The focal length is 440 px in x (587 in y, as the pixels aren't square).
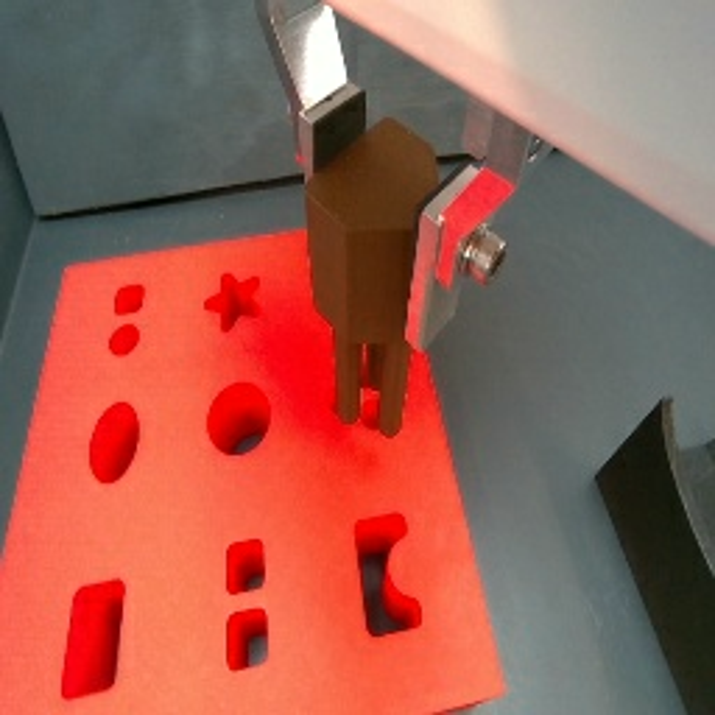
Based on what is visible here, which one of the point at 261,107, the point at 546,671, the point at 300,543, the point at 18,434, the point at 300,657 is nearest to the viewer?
the point at 300,657

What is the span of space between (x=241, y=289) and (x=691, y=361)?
0.330m

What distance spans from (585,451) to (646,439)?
0.192ft

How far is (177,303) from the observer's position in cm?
28.1

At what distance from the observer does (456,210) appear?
10.4 centimetres

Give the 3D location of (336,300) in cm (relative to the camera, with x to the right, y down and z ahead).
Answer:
(-0.4, -1.5, 14.5)

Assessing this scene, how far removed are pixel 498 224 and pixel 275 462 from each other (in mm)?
262

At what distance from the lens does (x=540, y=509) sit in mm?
275

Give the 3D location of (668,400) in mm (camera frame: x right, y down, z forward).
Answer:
(165, 16, 223)

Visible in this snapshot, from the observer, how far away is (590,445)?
29.4 centimetres

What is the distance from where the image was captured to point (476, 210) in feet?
0.336

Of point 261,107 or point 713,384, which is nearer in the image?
point 713,384

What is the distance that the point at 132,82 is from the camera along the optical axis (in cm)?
36.9

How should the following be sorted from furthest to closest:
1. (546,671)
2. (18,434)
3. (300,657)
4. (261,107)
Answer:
(261,107)
(18,434)
(546,671)
(300,657)

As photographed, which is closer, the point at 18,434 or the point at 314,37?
the point at 314,37

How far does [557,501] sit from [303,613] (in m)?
0.173

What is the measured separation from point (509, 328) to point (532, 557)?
13.1cm

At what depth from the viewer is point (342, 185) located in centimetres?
13.1

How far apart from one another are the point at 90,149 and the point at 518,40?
1.347 feet

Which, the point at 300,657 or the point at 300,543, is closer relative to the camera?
the point at 300,657

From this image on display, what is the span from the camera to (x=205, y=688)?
0.622 feet

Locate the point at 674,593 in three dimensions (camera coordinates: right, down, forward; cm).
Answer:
(17.1, 9.2, 22.7)

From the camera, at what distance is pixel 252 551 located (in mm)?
227
